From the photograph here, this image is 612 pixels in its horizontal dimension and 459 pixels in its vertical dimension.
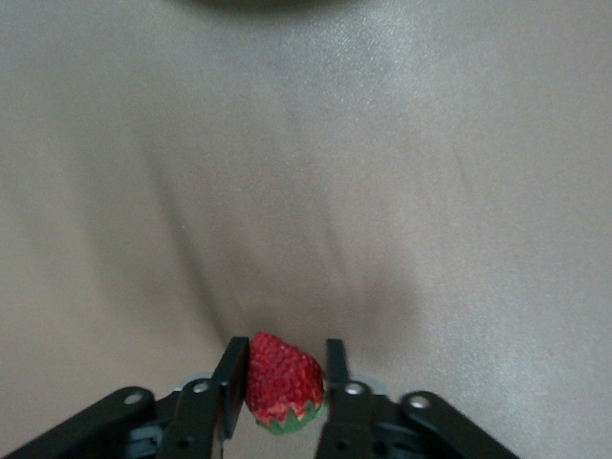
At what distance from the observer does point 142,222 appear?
0.166m

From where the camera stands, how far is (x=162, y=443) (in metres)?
0.085

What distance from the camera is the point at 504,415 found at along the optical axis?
0.145 meters

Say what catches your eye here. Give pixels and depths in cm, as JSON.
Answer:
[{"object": "strawberry", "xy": [282, 382], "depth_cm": 13.7}]

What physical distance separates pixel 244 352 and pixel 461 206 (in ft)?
0.340

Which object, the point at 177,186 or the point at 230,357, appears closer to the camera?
the point at 230,357

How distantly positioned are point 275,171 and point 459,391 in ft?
0.381

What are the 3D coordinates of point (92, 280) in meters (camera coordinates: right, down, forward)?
(-0.101, 0.022, 0.172)

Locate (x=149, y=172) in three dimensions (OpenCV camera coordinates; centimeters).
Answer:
(-7.1, -2.7, 16.4)

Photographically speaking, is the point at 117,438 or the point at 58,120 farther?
the point at 58,120

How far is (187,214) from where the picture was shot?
162mm

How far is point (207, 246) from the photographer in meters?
0.162

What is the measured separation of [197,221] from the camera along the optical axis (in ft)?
0.531

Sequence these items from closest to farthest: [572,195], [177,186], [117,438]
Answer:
[117,438] < [572,195] < [177,186]

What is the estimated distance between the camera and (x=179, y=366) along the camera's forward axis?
16.7 cm

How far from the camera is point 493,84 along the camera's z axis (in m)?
0.139

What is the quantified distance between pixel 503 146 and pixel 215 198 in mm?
117

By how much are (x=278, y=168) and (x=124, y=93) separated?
0.079 meters
